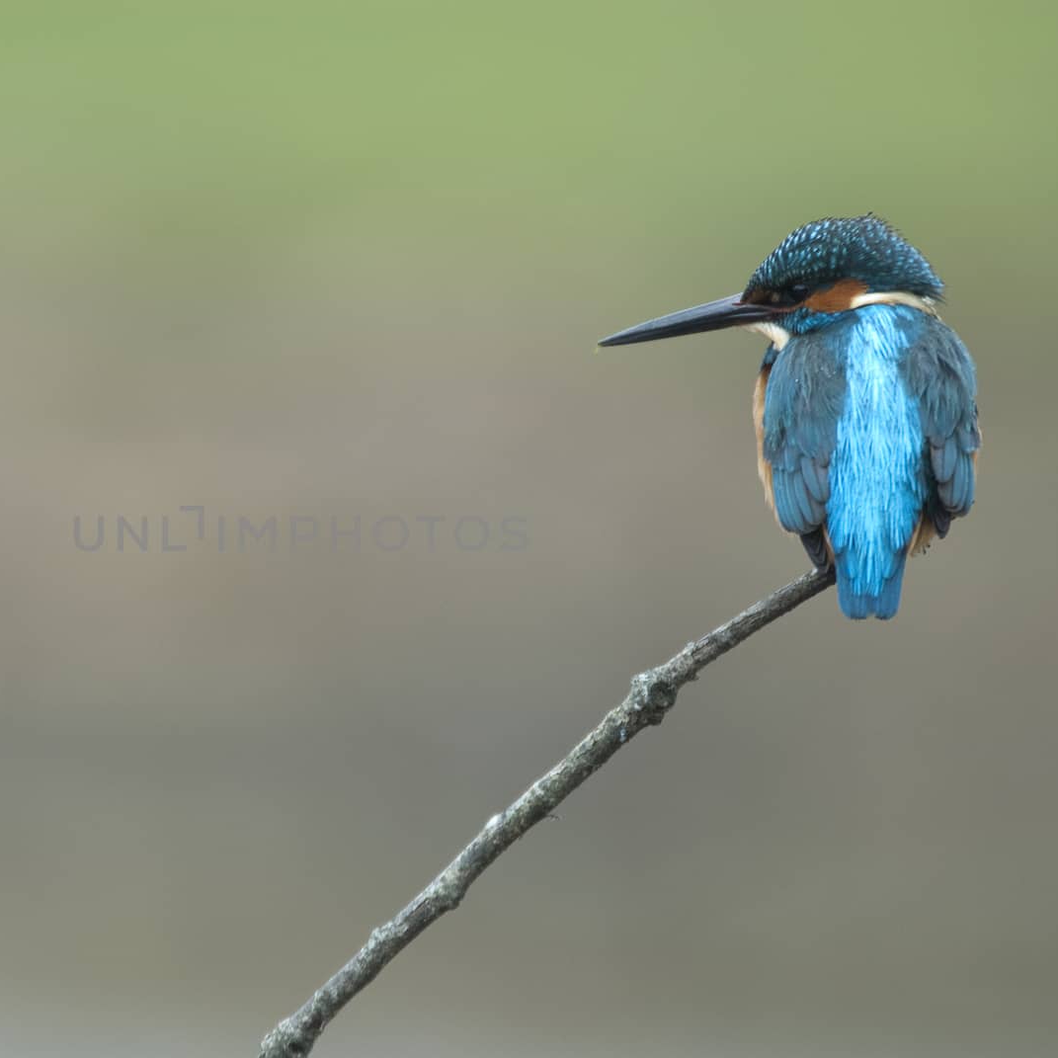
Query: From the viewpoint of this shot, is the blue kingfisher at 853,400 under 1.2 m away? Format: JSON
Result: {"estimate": true}
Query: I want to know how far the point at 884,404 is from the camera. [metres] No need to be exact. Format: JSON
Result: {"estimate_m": 0.53}
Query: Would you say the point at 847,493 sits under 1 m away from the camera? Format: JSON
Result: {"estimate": true}
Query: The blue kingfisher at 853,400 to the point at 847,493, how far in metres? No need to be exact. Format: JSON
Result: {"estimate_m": 0.03}
